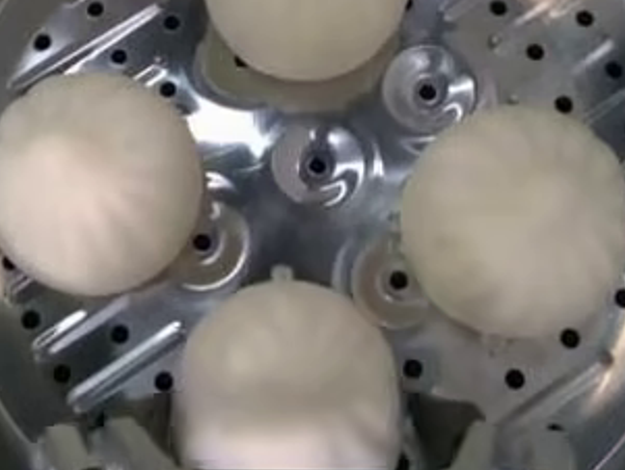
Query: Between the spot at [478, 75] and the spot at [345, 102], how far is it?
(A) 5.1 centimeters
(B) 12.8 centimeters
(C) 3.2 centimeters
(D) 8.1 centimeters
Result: A
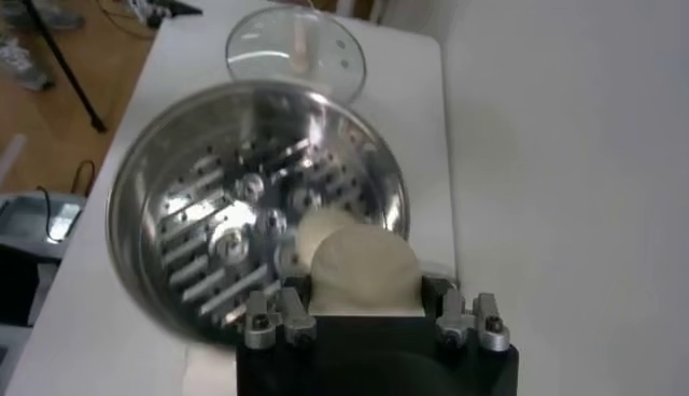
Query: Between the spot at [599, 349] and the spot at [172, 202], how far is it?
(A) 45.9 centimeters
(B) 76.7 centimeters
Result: A
